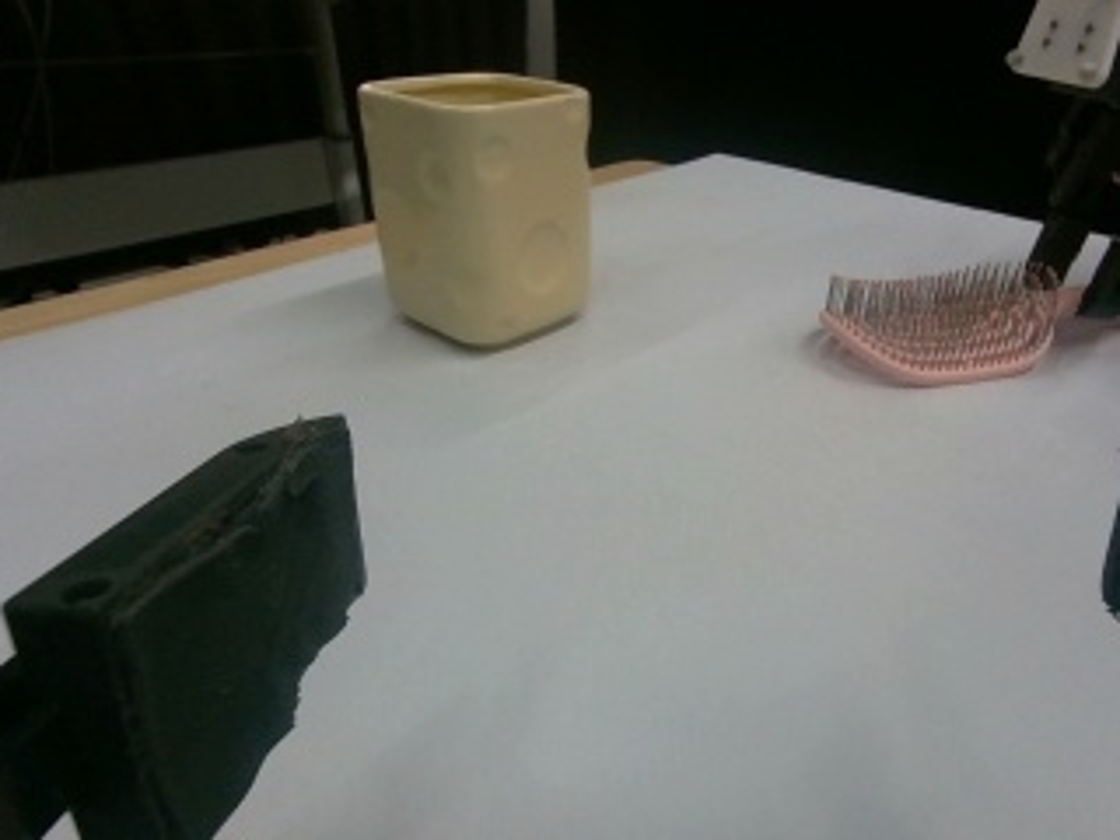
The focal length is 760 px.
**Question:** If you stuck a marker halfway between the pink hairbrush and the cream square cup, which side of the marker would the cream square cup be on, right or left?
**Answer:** Left

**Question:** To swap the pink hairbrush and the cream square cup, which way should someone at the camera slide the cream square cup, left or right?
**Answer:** Right

